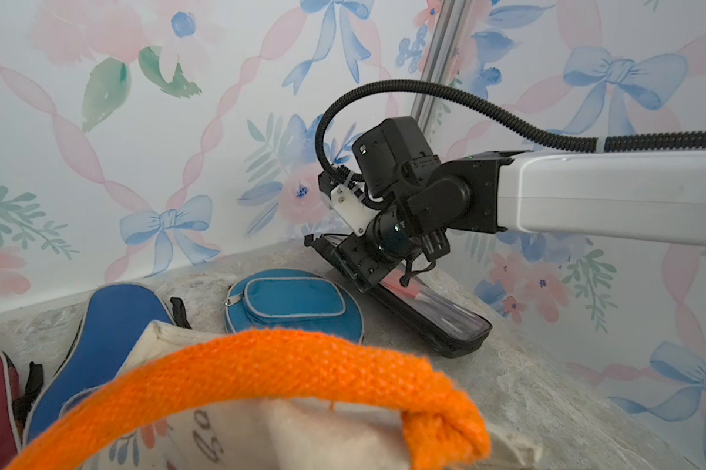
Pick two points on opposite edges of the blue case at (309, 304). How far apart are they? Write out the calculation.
Real span: about 18.8 cm
Opposite edges: (227, 298), (358, 308)
Apparent span = sqrt((358 - 227)^2 + (308 - 298)^2) = 131 px
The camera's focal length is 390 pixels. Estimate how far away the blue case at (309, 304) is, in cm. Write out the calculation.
Depth = focal length * real span / apparent span = 390 * 18.8 / 131 = 56.0 cm
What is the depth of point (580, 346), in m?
0.648
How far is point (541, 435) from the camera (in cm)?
49.9
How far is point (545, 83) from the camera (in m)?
0.617
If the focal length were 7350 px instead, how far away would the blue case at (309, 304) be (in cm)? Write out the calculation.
Depth = focal length * real span / apparent span = 7350 * 18.8 / 131 = 1054.8 cm
